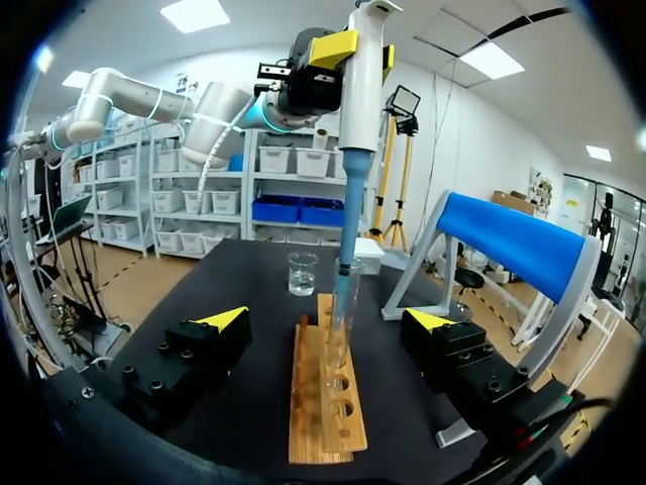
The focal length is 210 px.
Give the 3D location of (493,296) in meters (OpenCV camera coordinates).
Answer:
(1.936, 0.698, 1.861)

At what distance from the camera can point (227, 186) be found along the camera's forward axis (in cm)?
217.4

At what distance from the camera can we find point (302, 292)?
0.456 metres

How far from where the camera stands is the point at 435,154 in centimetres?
229.8

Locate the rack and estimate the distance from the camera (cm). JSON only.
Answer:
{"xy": [325, 405], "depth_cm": 14.4}

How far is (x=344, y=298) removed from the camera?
16.5cm

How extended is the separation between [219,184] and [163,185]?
87.5 cm

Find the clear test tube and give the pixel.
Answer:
(340,318)

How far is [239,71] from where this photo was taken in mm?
1811

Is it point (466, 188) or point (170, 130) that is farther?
point (466, 188)

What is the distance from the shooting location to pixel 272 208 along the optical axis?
1.767 metres

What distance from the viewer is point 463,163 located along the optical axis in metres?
2.355

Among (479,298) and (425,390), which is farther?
(479,298)

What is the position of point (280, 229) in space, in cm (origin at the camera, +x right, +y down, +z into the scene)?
(-48.9, -7.2, 216.7)

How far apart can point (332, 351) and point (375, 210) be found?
174.2cm

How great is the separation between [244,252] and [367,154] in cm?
60.6

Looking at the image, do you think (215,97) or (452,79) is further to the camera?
(452,79)

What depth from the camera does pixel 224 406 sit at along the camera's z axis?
0.593ft

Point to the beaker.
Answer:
(301, 274)

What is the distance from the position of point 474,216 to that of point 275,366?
14.35 inches
